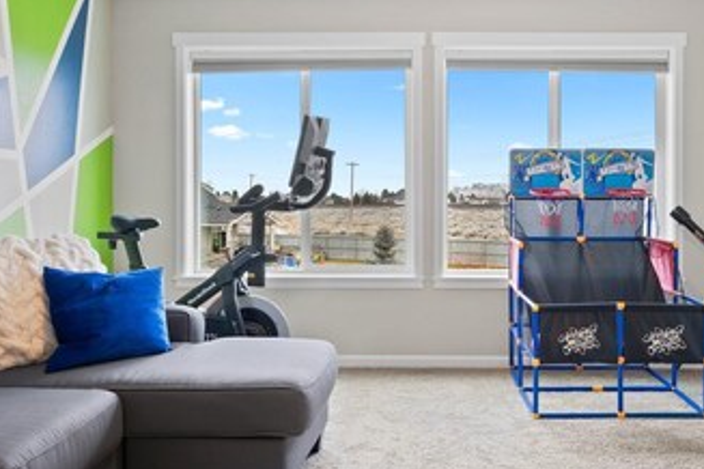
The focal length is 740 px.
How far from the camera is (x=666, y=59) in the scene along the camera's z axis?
4558 millimetres

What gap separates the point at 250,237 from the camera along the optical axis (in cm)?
478

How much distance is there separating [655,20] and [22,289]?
3.86 metres

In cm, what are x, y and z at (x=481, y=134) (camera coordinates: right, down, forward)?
(86, -66, 480)

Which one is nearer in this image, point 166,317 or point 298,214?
point 166,317

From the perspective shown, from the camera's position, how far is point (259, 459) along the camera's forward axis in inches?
102

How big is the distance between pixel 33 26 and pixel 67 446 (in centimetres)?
253

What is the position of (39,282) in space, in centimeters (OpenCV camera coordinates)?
(-118, 18, 301)

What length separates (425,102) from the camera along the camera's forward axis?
4.69 m

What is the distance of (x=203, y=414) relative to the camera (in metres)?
2.57

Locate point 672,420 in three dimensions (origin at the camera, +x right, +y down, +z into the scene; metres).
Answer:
(1.59, 0.92, 3.58)

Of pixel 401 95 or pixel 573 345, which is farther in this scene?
pixel 401 95

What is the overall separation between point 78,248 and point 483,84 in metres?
2.68

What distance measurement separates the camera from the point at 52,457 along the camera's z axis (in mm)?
2156

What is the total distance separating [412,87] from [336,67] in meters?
0.51

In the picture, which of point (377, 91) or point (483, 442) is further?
point (377, 91)

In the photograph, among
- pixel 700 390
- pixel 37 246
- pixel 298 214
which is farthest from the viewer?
pixel 298 214

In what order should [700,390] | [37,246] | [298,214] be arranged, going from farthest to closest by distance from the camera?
[298,214]
[700,390]
[37,246]

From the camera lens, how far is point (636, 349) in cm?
353

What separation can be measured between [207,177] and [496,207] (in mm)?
1923

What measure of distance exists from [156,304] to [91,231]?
1.79 metres

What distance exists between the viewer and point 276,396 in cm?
255

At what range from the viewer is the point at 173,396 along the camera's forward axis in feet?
8.49
